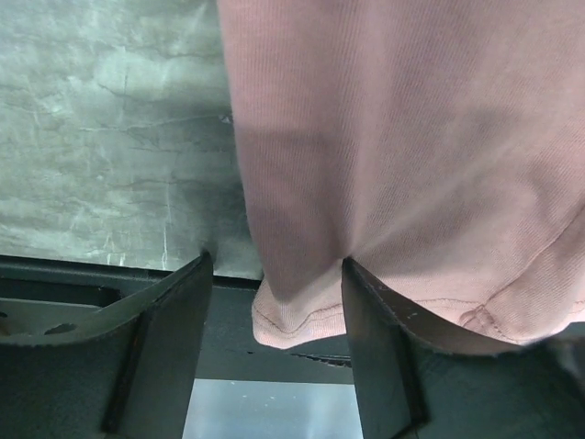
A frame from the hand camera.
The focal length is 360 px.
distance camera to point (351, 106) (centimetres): 9.3
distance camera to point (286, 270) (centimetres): 13.7
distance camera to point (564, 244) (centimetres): 13.4
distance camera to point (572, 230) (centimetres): 13.1
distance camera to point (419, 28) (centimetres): 7.9
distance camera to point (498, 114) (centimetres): 9.6
